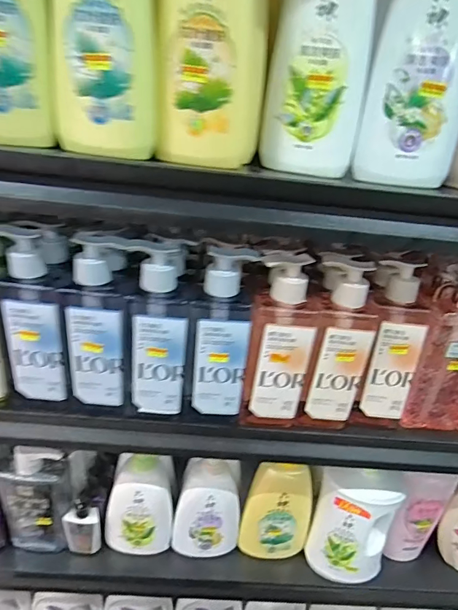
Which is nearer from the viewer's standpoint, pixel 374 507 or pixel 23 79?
pixel 23 79

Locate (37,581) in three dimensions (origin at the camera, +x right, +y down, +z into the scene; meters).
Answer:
(-0.334, 0.482, 0.747)

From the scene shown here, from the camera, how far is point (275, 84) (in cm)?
40.3

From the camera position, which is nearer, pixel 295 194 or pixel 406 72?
pixel 406 72

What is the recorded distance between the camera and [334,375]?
501mm

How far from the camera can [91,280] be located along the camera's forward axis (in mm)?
457

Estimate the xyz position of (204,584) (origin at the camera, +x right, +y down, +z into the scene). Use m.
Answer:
(-0.043, 0.482, 0.739)

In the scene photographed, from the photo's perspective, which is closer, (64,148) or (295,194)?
(64,148)

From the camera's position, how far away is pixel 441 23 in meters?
0.36

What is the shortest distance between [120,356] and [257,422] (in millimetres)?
188

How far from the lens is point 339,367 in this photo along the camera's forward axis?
49.6 centimetres

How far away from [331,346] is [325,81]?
0.879ft

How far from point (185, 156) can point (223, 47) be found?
9.4cm

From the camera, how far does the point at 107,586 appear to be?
0.75m

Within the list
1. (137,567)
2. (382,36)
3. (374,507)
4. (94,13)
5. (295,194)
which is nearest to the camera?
(94,13)

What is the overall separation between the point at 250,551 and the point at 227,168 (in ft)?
2.10

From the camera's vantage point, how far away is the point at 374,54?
37.8cm

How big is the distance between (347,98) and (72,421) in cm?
47.1

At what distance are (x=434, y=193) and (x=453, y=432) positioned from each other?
337mm

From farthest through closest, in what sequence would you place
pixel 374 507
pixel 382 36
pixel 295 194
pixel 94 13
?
pixel 374 507, pixel 295 194, pixel 382 36, pixel 94 13

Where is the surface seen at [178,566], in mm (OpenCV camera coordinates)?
(-86, 445, 730)

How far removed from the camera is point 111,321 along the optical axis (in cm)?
46.4

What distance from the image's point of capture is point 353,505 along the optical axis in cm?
64.4
